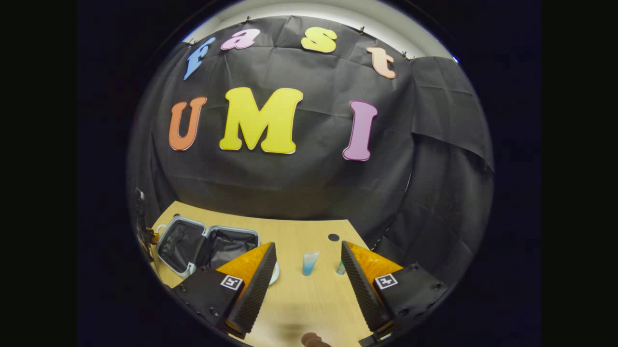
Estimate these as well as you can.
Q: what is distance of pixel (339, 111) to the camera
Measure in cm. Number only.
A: 62.3
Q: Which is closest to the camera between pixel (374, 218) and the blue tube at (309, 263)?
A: blue tube at (309, 263)
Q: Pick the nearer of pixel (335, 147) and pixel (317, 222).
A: pixel (335, 147)
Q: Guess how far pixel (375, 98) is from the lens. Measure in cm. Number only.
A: 63.0
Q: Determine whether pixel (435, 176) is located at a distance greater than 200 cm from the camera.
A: No
